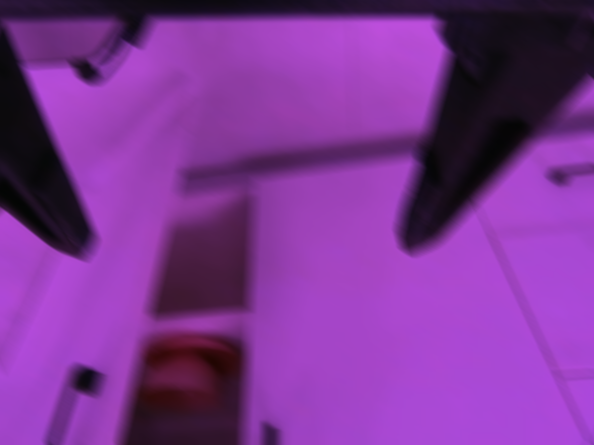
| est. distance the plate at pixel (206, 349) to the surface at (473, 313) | 41 cm. |
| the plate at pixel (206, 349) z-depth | 67 cm. |
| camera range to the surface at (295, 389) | 53 cm. |
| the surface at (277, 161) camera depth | 89 cm. |
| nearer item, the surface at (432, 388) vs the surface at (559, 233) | The surface at (432, 388). |
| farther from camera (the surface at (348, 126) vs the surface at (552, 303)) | The surface at (348, 126). |
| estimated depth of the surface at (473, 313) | 57 cm. |
